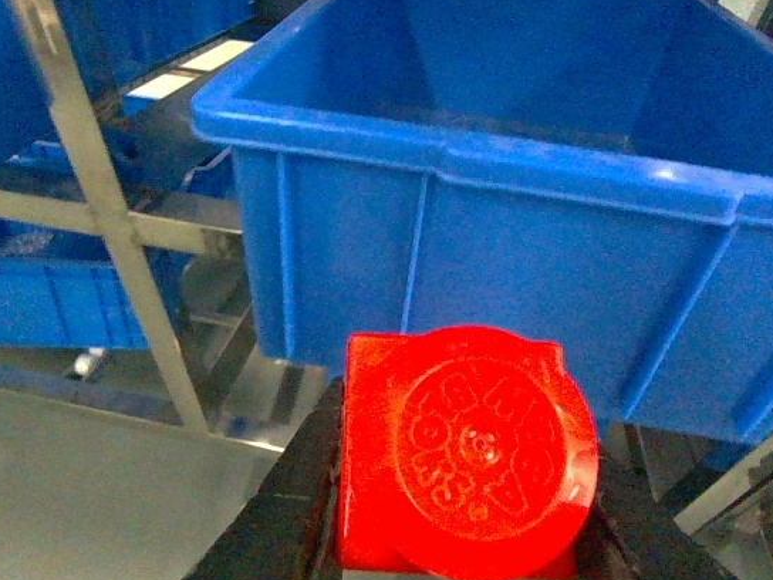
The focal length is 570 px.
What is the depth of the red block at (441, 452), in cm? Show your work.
True size ≈ 3.1 cm
Edge pixels: (342, 448), (599, 460)
Size in the image = √((599 − 342)² + (460 − 448)²) = 257 px
Distance from the camera = focal length × true size / size in the image = 570 × 3.1 / 257 = 6.9 cm
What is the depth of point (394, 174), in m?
0.252
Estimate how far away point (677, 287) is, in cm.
26.6
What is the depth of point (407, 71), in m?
0.693
